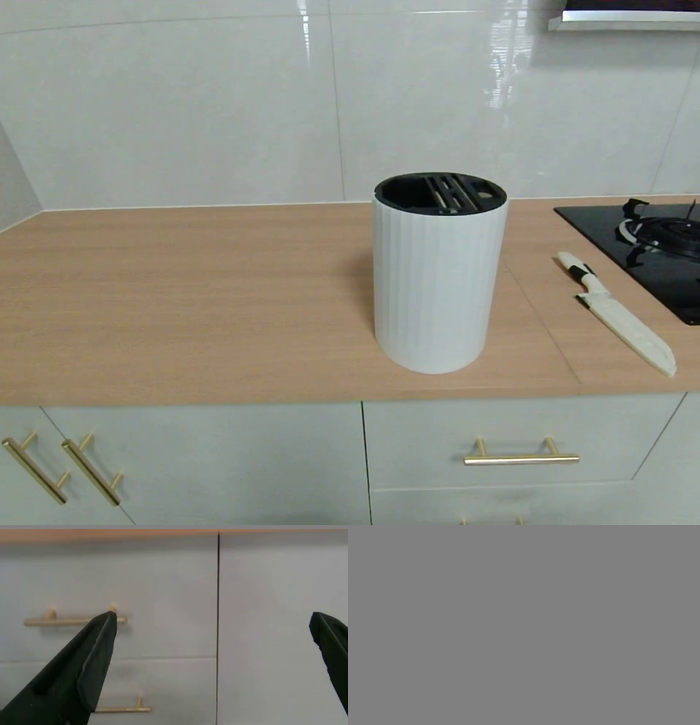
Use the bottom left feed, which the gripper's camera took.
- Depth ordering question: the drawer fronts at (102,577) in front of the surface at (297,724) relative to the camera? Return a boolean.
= True
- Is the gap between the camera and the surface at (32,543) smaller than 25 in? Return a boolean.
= True
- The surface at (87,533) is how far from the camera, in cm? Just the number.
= 27.1
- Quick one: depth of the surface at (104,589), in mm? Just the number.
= 332
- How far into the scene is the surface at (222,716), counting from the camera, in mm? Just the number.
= 546
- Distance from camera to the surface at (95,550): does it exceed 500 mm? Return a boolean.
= False
